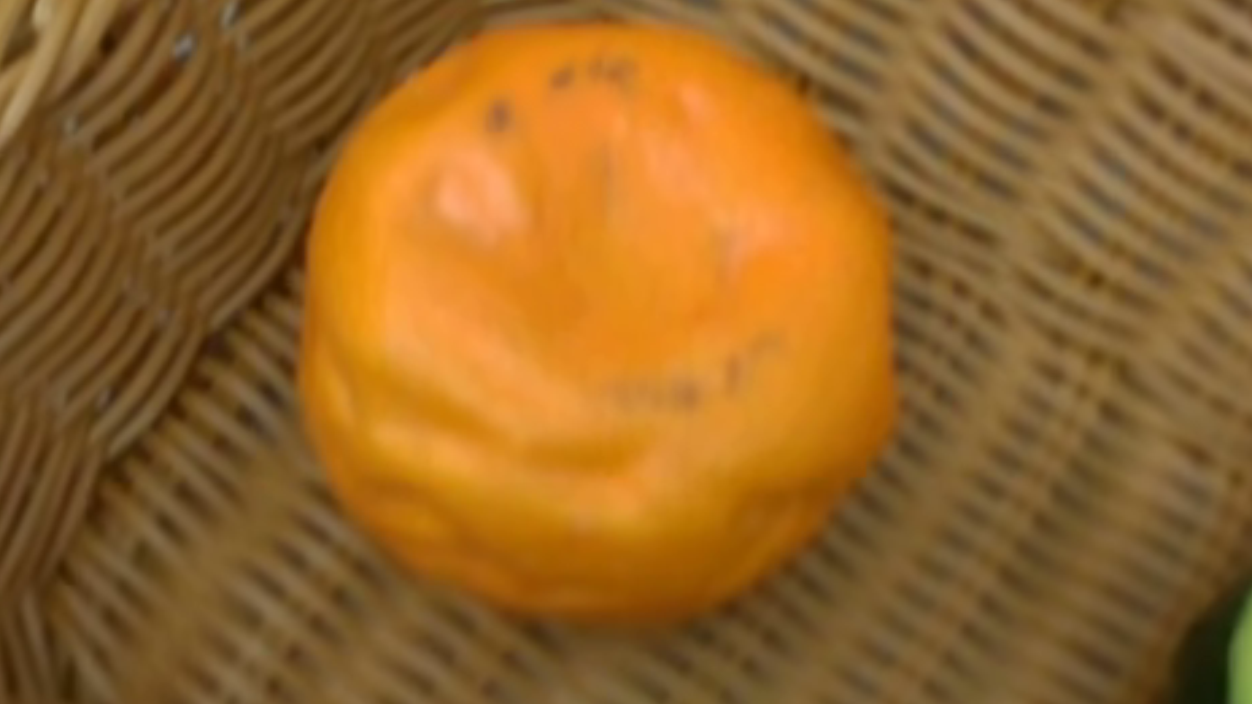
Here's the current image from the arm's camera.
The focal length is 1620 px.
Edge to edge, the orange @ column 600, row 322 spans 6 cm.
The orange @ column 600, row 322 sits 17 cm from the camera.
